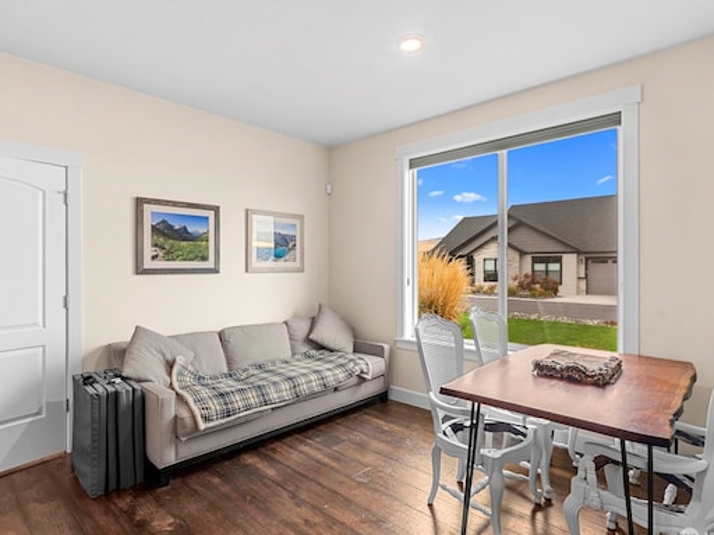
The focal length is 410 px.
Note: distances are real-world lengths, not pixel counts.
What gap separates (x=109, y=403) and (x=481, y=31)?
10.2 ft

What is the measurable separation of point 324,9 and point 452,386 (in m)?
2.05

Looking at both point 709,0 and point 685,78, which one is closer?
point 709,0

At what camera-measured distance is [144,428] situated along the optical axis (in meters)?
2.54

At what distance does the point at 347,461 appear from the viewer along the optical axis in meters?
2.85

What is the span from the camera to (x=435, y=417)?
2.24 m

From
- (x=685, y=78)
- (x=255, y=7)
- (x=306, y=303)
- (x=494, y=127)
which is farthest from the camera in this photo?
(x=306, y=303)

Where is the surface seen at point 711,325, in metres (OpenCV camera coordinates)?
(2.13, 0.35, 2.61)

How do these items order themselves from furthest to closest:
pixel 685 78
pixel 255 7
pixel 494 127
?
pixel 494 127 > pixel 685 78 > pixel 255 7

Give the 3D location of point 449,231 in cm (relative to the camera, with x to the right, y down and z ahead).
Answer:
(88, -35, 403)

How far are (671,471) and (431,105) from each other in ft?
9.74

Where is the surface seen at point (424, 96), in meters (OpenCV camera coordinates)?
(0.54, -1.39, 3.39)

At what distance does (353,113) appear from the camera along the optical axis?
3.73 m

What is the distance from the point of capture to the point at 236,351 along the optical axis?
3.61 meters

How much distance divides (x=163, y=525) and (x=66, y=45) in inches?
113

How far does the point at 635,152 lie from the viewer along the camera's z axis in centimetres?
284

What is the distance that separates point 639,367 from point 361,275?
2627 millimetres

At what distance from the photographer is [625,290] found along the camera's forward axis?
2.91 metres

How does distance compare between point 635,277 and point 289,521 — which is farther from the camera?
point 635,277

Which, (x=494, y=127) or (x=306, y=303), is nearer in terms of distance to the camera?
(x=494, y=127)

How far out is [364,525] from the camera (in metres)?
2.15

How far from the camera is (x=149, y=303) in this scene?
3280mm

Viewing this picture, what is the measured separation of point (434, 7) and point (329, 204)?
110 inches
